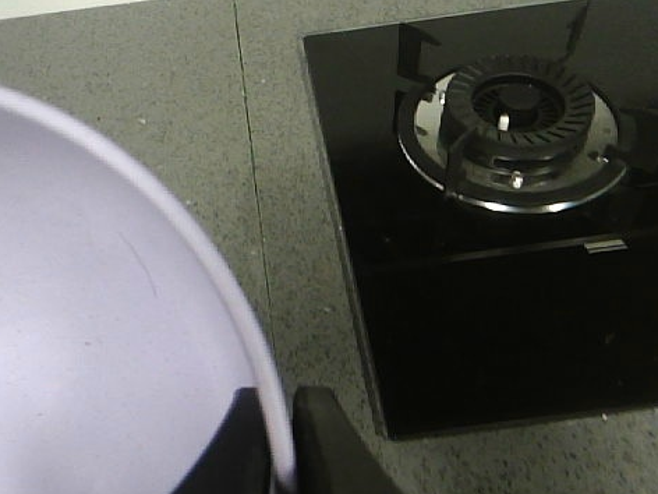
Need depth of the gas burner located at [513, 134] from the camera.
49 cm
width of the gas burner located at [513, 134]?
16 cm
